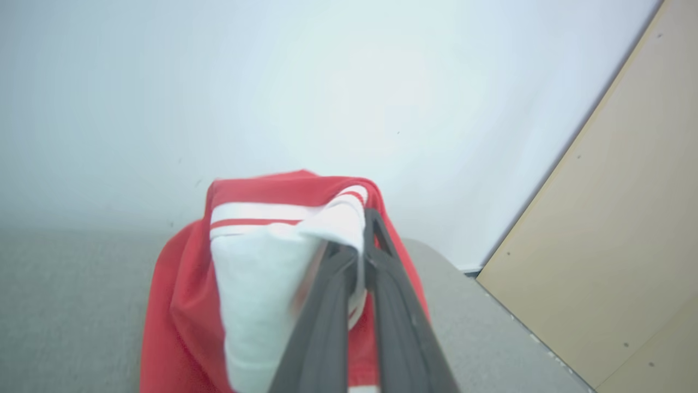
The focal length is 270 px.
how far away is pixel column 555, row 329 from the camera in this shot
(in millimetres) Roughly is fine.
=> about 1064mm
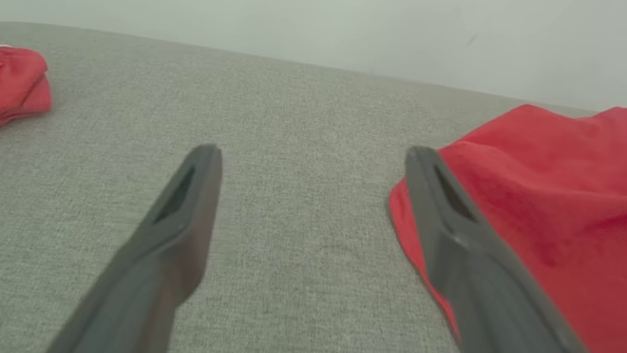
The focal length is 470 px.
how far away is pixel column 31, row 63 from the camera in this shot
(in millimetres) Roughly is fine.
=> about 284mm
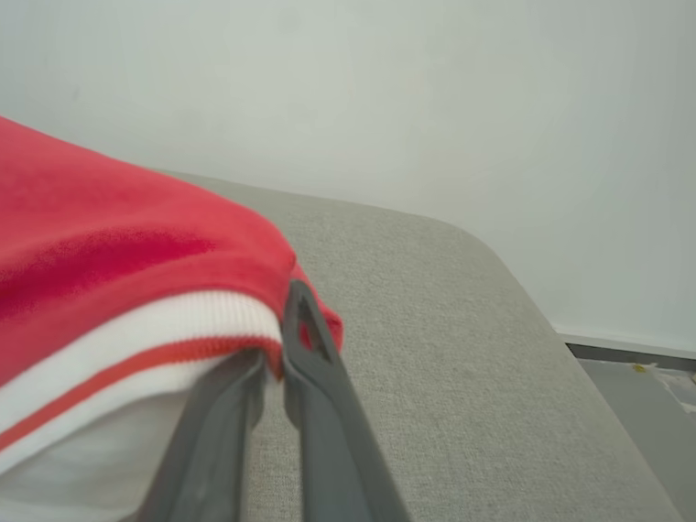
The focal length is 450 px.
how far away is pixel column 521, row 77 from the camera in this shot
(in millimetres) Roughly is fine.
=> about 642mm
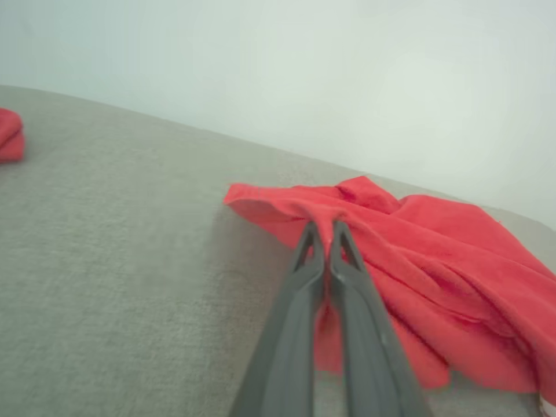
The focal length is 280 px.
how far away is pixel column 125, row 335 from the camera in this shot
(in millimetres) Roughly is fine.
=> about 166mm
